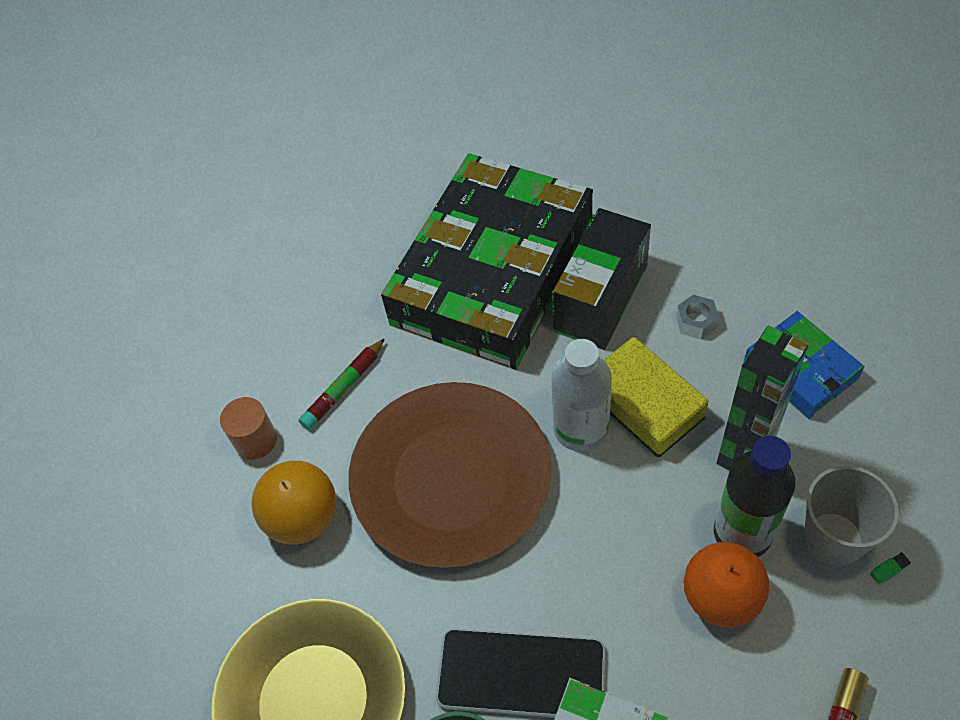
Prompt: For this image, determine the depth of the sponge near (652, 398). Measure in cm. Digits only.
Response: 98.7

Prompt: Guess how far the plug near (890, 568) is from the lens. Measure in cm. Digits only.
Response: 90.6

Prompt: What is the distance between the camera and the bottle near (756, 496)? Measure in cm. Digits only.
Response: 82.9

Prompt: Which is at less depth: the surface at (678, 708) or the surface at (516, 127)?
Response: surface at (678, 708)

Prompt: How far is the surface at (813, 208) from me, looking through this camera? Measure in cm. Digits only.
Response: 114.1

Prompt: is the camera less than 40 centimeters away from the surface at (269, 626)
Yes or no?
Response: No.

